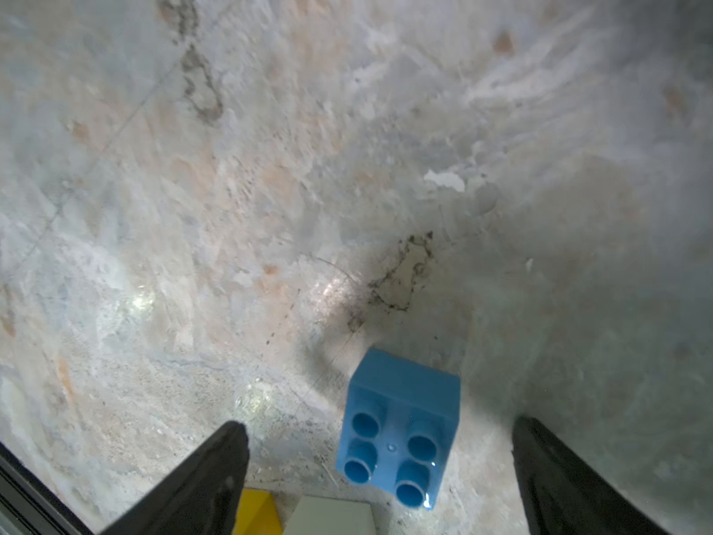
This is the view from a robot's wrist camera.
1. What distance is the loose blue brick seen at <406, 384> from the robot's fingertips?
roughly 0.8 inches
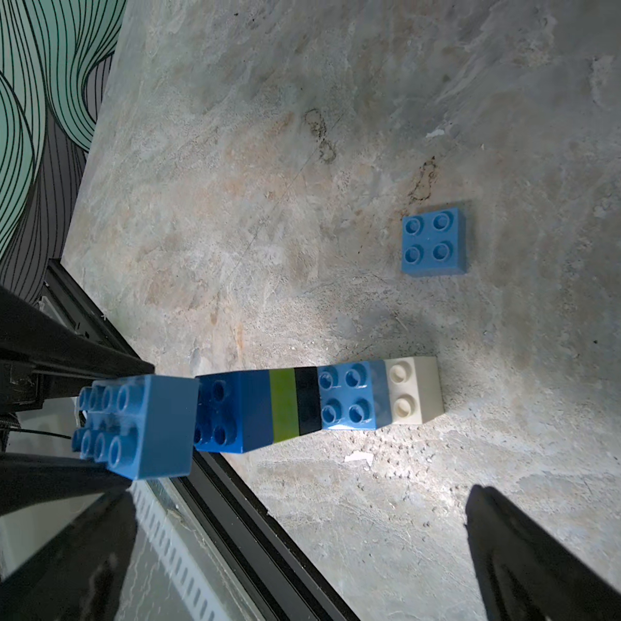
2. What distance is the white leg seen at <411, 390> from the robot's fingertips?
roughly 4.1 inches
